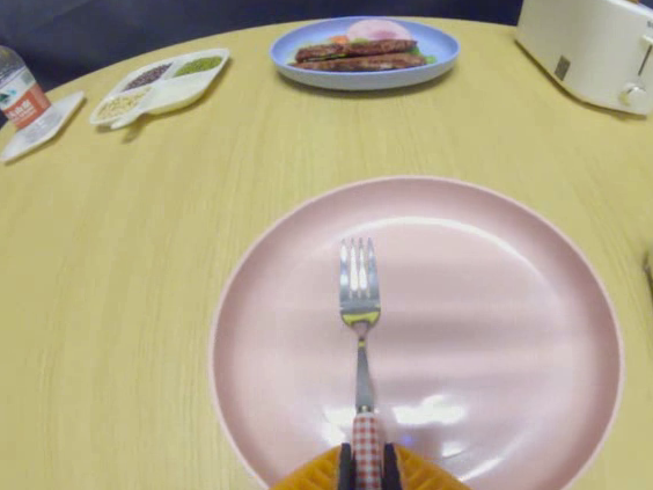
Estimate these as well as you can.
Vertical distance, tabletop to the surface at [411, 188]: 21 mm
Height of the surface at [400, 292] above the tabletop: 0 mm
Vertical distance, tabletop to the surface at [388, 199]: 17 mm
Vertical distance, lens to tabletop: 179 mm
